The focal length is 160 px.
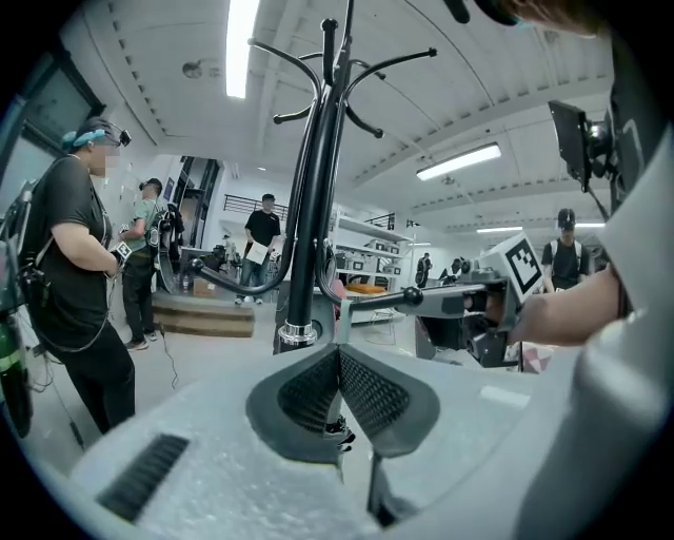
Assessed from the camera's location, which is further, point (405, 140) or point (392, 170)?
point (392, 170)

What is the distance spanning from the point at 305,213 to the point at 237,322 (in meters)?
2.683

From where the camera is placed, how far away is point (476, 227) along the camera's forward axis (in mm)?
3768

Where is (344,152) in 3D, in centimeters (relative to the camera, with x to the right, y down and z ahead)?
(12.3, -181.2, 224.4)

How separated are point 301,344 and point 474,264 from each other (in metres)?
0.268

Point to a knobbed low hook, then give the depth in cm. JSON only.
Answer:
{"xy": [414, 297], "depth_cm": 15.7}

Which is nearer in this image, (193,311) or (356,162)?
(193,311)

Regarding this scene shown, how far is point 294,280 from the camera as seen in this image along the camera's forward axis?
0.207m

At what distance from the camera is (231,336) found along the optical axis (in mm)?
1984

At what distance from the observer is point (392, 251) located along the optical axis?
3.305m

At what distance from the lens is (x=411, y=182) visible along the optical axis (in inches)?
108.78

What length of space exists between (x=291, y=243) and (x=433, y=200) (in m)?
4.159

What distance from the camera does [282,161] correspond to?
2.434m

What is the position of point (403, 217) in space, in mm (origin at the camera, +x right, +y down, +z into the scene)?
(1765, -1260, 3949)

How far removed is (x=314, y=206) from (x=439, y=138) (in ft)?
7.654

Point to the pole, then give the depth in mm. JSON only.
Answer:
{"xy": [310, 189], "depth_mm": 199}

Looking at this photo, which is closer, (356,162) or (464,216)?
(356,162)

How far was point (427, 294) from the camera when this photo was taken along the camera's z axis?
0.169 metres

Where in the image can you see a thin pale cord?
[344, 319]

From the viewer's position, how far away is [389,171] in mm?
2379
